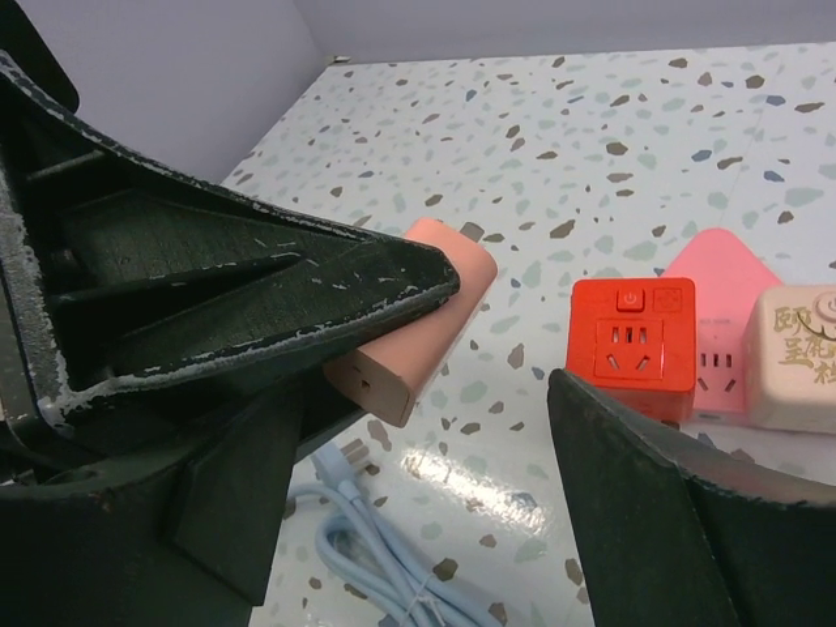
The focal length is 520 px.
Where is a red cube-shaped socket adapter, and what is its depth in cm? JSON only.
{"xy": [631, 325], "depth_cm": 25.1}
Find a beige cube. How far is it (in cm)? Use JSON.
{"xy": [790, 332], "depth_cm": 22.3}
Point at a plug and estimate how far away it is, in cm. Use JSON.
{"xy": [384, 375], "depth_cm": 11.6}
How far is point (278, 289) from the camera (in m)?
0.109
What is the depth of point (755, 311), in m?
0.237
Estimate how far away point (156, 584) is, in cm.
7.3
